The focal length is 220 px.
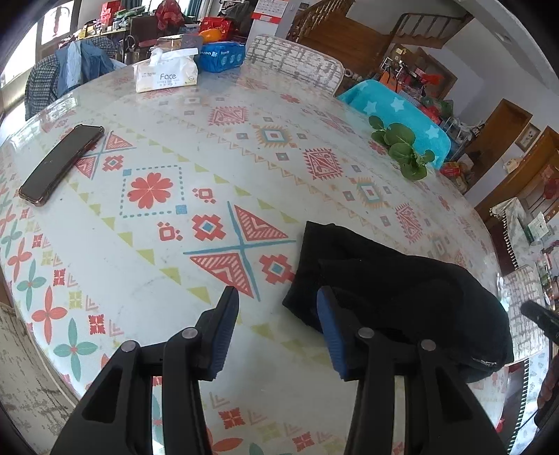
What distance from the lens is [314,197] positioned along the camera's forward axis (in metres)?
0.277

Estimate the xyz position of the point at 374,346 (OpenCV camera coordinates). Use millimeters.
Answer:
(35, 41, 66)

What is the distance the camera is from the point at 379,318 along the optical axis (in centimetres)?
19.2

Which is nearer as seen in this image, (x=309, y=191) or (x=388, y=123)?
(x=309, y=191)

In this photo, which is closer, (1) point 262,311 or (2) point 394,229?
(1) point 262,311

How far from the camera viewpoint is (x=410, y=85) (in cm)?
191.1

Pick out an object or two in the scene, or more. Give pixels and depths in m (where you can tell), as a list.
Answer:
- phone (61, 165)
- blue packet (222, 56): 0.415 m
- tissue pack (166, 75): 0.308 m
- black pants (402, 298)
- patterned tablecloth (210, 175): 0.242 m

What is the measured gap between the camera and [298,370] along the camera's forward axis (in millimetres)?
158

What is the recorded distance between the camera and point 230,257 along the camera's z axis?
0.643ft

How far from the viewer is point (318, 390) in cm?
15.2

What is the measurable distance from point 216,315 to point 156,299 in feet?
0.323

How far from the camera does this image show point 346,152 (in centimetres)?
38.0

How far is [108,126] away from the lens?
0.234 m

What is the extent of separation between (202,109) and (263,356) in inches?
15.05

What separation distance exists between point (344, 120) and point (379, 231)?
355 millimetres

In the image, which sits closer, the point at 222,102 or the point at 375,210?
the point at 375,210

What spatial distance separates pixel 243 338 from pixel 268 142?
0.275 metres

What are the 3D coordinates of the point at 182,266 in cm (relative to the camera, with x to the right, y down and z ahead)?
(-8.5, 2.8, 17.6)
